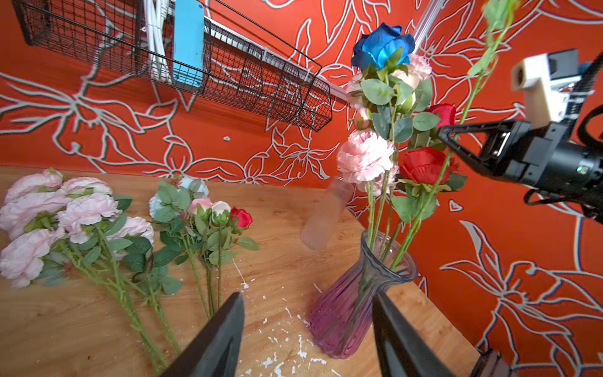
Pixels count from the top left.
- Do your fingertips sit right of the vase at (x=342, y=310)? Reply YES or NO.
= NO
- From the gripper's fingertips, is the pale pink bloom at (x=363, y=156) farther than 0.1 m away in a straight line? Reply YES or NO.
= YES
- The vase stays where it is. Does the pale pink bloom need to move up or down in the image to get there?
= down
